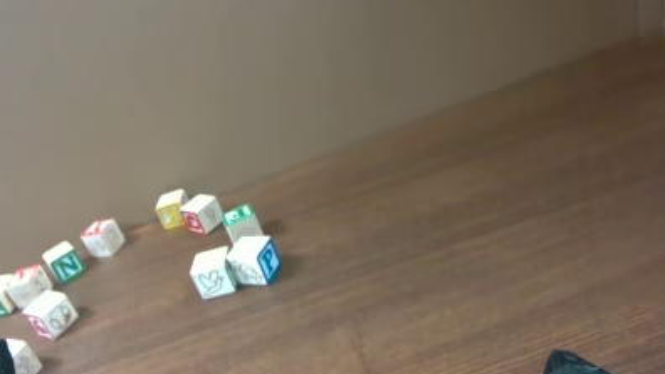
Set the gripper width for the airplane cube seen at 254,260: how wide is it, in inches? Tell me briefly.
About 1.7 inches across.
